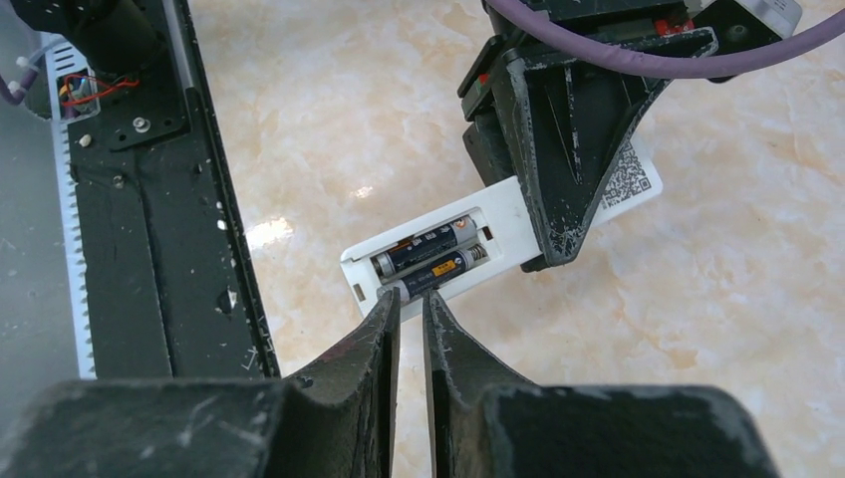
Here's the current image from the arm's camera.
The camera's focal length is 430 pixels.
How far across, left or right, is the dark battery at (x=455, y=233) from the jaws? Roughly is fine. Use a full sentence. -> The off-center distance of the dark battery at (x=455, y=233) from the gripper centerline is 2 cm right.
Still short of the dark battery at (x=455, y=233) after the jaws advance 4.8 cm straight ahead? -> No.
